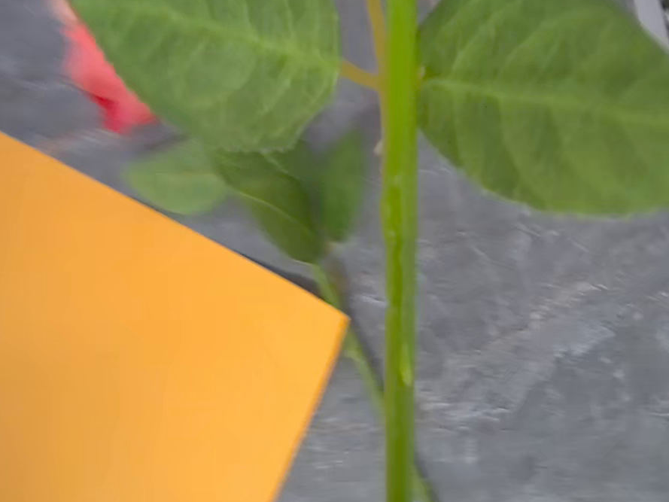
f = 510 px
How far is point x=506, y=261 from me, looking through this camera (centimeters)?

24.7

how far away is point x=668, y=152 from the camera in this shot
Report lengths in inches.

2.3

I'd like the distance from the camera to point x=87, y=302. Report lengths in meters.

0.284

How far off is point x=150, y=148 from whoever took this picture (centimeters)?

29.0

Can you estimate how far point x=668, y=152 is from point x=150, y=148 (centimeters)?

27.2

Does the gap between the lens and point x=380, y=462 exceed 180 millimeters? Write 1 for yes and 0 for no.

1

